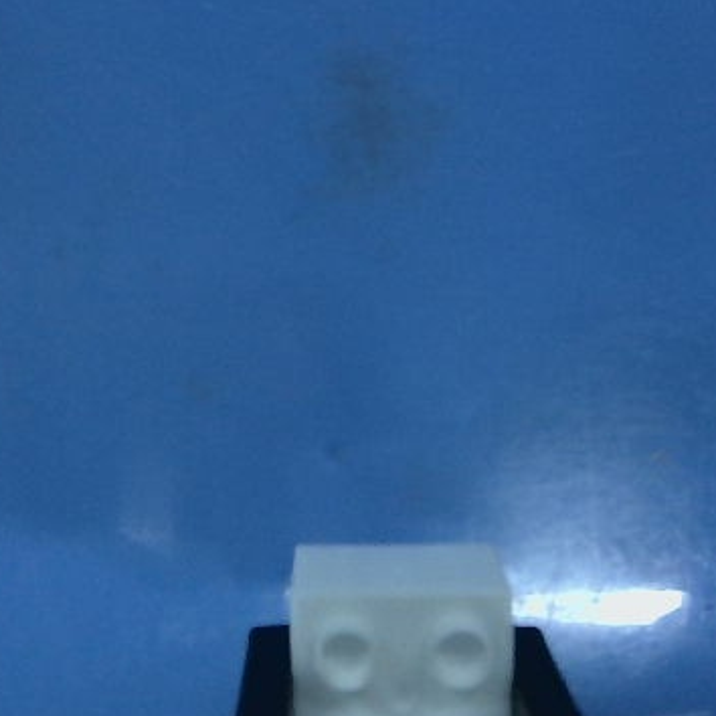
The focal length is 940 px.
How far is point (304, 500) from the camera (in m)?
0.184
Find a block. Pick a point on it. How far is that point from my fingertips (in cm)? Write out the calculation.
Where the fingertips would meet: pixel (403, 675), depth ≈ 16.0 cm
Block: pixel (399, 628), depth ≈ 13.8 cm
Forward = object depth - fingertip depth = 13.8 - 16.0 = -2.2 cm
Right of the fingertips ≈ -0.2 cm
Down from the fingertips ≈ -1.5 cm
Total distance = sqrt(forward^2 + right^2 + down^2) = sqrt((-2.2)^2 + (-0.2)^2 + (-1.5)^2) = 2.7 cm
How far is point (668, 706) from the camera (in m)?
0.192
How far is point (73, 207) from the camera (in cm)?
17.7
